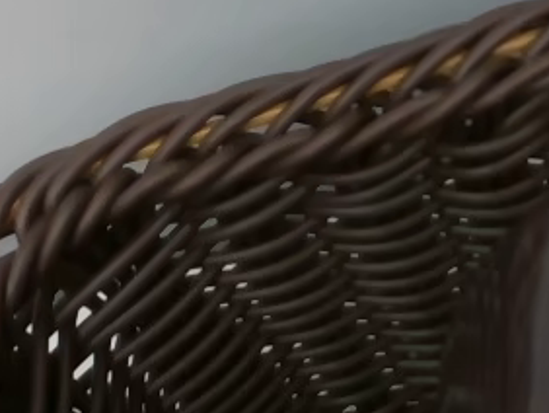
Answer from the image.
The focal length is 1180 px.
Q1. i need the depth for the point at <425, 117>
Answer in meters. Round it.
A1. 0.18m.

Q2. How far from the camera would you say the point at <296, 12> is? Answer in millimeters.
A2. Approximately 251mm.

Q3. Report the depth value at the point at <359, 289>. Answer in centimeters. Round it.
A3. 21cm.

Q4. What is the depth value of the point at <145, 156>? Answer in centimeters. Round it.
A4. Approximately 19cm.

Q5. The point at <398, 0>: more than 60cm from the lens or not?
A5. No.

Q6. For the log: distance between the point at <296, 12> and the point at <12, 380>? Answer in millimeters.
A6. Straight line: 106mm.

